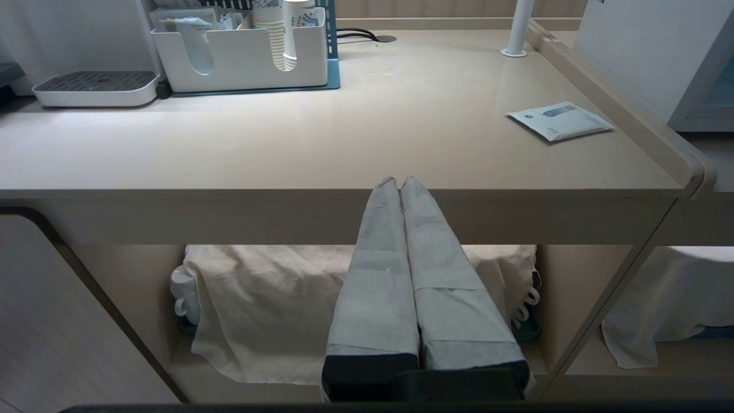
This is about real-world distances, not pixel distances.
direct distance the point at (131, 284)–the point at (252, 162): 38 cm
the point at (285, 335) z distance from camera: 80 cm
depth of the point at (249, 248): 78 cm
